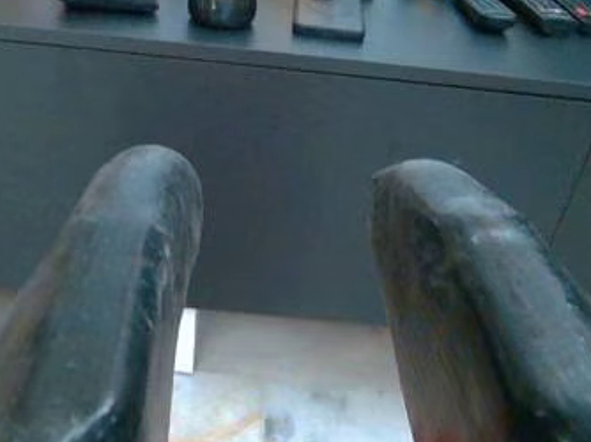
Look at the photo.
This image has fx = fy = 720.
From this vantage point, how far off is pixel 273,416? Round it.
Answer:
Seen from the camera, pixel 273,416 lies at a depth of 41 inches.
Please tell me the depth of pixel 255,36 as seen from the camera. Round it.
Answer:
The distance between the lens and pixel 255,36 is 29 inches.
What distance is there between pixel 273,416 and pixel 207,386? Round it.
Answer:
The distance from pixel 273,416 to pixel 207,386 is 4 inches.
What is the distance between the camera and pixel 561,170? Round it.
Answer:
Pixel 561,170 sits 31 inches from the camera.
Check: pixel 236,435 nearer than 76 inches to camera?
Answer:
yes
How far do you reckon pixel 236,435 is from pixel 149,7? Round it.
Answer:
Pixel 149,7 lies at a distance from pixel 236,435 of about 24 inches.
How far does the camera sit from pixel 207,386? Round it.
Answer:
From the lens, pixel 207,386 is about 42 inches away.
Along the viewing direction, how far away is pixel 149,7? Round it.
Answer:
The distance from the camera to pixel 149,7 is 29 inches.
